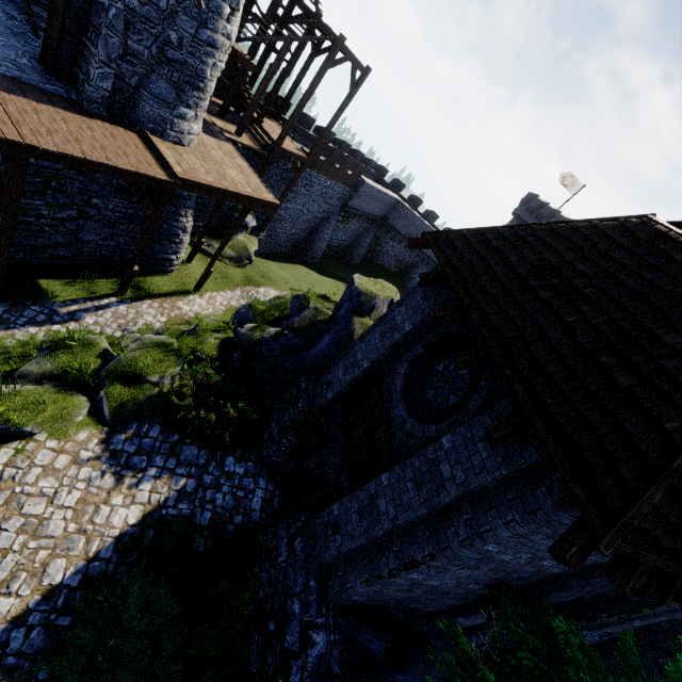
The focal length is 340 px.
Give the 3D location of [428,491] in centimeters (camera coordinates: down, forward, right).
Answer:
(244, 552, 142)

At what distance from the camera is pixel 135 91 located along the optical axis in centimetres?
1110

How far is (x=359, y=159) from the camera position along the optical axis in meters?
34.0

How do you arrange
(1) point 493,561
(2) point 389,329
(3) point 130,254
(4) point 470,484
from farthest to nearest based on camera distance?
(3) point 130,254 → (2) point 389,329 → (1) point 493,561 → (4) point 470,484

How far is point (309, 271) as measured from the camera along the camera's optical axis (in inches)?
1235

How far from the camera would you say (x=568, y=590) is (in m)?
6.21

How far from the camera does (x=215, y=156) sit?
14336 mm

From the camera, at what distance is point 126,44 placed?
1002 centimetres

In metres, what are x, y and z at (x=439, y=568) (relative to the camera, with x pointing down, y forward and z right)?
(3.65, 5.47, 1.58)

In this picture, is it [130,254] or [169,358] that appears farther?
[130,254]

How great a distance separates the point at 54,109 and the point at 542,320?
13.4 metres

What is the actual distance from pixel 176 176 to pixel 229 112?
1168cm

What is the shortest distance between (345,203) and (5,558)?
3055 cm

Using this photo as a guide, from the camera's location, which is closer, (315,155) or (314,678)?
(314,678)

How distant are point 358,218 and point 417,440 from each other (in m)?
32.2

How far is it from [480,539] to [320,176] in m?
26.6

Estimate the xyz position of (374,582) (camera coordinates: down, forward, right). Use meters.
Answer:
(4.14, 5.85, 0.58)

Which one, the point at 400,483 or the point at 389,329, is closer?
the point at 400,483

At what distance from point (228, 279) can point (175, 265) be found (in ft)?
13.7

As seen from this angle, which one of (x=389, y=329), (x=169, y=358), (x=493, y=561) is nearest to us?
(x=493, y=561)

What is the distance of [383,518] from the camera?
6.03 metres

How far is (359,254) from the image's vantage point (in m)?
39.2

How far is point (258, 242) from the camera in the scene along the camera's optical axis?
25.6 m
